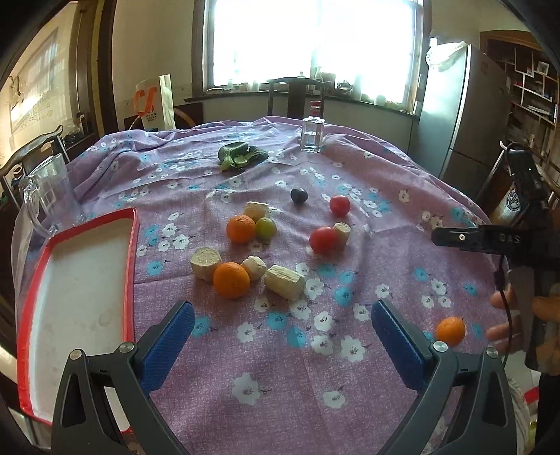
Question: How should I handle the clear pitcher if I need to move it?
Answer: Hold it firmly by the handle, support it underneath, and avoid knocking it against anything.

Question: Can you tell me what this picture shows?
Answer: A table with a floral cloth holds scattered round fruit-like items, a red-rimmed white tray and clear containers, with chairs and a bright window behind it and dark gripper fingers in front.

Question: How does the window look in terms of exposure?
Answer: Very bright and overexposed

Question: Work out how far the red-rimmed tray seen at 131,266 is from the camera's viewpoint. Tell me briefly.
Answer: Roughly 0.203 m from the viewpoint.

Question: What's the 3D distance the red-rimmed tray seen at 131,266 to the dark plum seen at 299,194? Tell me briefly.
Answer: 0.260 m or so.

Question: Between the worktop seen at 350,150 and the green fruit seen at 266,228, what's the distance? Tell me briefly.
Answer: It's about 0.329 m.

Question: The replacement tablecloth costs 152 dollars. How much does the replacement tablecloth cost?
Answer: The replacement tablecloth costs 152 dollars.

